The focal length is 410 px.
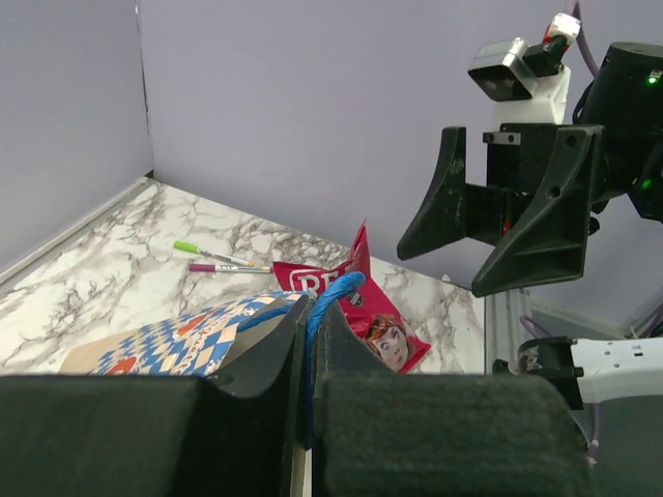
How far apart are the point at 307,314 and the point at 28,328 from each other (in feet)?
1.922

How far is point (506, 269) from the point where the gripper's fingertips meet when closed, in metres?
0.168

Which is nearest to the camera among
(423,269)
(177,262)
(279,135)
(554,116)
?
(554,116)

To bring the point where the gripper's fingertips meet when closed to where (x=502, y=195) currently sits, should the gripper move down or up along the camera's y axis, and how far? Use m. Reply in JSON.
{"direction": "up", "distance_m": 0.066}

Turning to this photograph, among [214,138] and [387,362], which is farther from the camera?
[214,138]

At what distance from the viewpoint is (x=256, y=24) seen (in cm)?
65.4

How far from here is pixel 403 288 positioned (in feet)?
2.467

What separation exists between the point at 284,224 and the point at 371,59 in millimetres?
379

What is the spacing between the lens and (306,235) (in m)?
0.812

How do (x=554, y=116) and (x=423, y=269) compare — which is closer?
(x=554, y=116)

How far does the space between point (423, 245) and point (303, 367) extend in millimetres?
268

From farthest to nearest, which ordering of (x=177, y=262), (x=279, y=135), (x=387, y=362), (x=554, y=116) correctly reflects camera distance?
(x=279, y=135)
(x=177, y=262)
(x=387, y=362)
(x=554, y=116)

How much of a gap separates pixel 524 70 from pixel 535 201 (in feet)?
0.319

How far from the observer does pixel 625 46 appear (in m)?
0.298

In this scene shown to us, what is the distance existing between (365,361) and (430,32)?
0.630m

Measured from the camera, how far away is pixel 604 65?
0.990 ft

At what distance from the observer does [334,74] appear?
26.22 inches

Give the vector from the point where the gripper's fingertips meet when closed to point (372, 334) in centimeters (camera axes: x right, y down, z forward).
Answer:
(5.7, 9.1, 40.2)

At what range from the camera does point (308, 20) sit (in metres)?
0.629

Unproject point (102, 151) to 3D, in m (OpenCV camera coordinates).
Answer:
(-0.421, -0.185, 0.725)

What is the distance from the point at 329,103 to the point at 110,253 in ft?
1.468

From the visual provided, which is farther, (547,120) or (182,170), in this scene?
(182,170)

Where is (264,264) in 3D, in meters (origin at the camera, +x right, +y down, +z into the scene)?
(-0.126, 0.019, 0.725)

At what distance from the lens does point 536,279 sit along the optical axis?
276 millimetres

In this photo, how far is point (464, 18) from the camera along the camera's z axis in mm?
570

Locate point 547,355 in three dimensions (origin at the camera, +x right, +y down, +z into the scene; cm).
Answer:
(26.3, 12.6, 49.9)

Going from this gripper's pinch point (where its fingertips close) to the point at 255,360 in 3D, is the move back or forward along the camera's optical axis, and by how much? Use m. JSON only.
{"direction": "back", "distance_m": 0.063}
